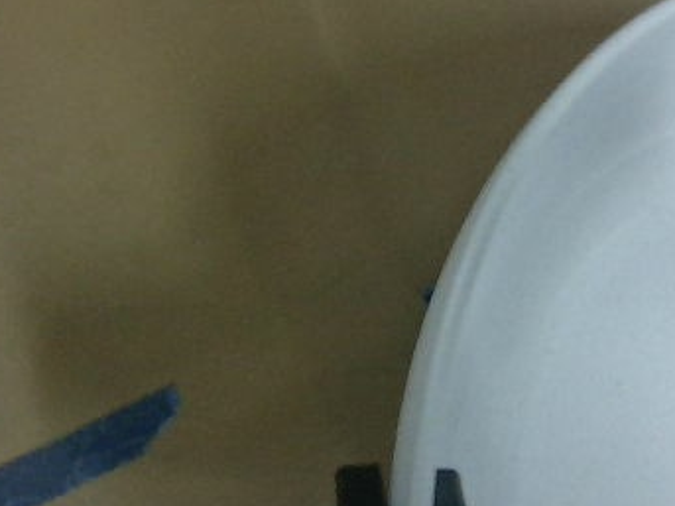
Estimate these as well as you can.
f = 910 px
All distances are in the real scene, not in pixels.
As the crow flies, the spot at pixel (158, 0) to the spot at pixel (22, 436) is 8.1 cm.
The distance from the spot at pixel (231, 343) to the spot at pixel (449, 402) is 4.4 cm.
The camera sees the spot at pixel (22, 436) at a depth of 16.4 cm.
